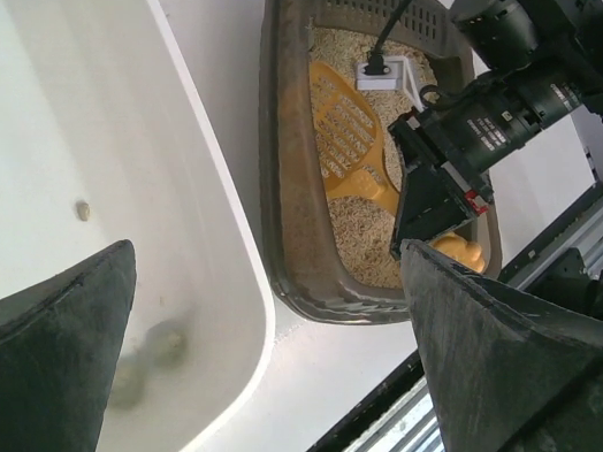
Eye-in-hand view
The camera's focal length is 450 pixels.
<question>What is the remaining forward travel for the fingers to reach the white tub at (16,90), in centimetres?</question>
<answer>Around 21.3 cm</answer>
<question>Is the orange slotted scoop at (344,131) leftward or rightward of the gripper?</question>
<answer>Right</answer>
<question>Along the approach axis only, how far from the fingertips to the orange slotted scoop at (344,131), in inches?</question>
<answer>Around 8.9 in</answer>
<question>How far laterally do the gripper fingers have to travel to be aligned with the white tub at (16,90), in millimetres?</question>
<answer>Left 203 mm</answer>
